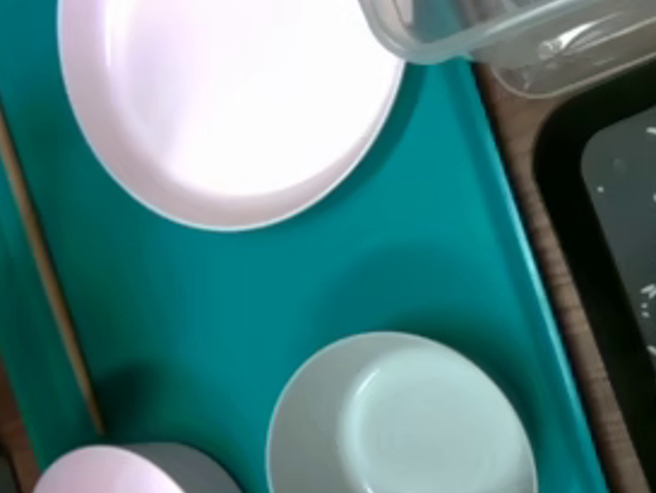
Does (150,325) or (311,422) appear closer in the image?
(311,422)

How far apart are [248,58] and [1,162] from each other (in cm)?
16.7

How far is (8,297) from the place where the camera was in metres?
0.47

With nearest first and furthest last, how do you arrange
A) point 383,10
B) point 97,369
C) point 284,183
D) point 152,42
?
1. point 383,10
2. point 284,183
3. point 152,42
4. point 97,369

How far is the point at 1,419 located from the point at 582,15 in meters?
0.40

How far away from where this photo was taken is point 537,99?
1.056ft

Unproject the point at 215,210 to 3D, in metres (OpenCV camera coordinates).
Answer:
(-0.051, -0.016, 0.389)

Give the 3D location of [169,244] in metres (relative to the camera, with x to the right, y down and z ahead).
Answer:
(-0.078, 0.000, 0.423)

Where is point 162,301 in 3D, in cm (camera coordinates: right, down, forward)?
(-8.3, 3.0, 42.8)

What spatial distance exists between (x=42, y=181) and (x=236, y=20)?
150 mm

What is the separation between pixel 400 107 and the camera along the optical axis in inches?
13.92

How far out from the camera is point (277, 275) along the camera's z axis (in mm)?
391

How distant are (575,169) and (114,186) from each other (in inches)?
9.61

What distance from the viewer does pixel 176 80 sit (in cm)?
40.5

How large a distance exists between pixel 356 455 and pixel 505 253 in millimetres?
121

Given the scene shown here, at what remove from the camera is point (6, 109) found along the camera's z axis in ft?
1.55

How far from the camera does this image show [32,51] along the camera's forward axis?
1.508ft

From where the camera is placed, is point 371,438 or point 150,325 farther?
point 150,325

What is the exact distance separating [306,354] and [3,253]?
0.20 metres

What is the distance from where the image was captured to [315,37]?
1.206 ft

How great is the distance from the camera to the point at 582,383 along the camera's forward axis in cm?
31.9

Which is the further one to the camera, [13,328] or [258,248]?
[13,328]

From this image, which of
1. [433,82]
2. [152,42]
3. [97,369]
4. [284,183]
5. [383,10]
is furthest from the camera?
[97,369]
